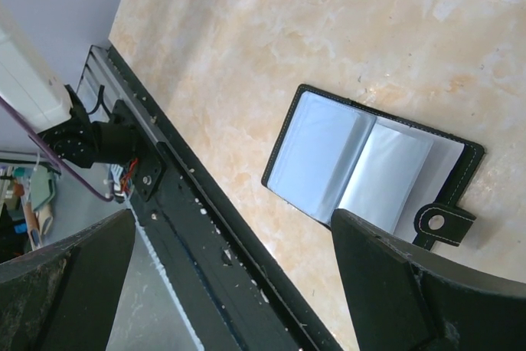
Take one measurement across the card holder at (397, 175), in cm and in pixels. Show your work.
Real size ~ 15.6 cm
Opposite edges: (276, 141), (455, 203)
Size in pixels = sqrt((455 - 276)**2 + (203 - 141)**2) = 189 px
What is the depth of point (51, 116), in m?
0.392
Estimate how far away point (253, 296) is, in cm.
33.6
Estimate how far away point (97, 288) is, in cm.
10.8
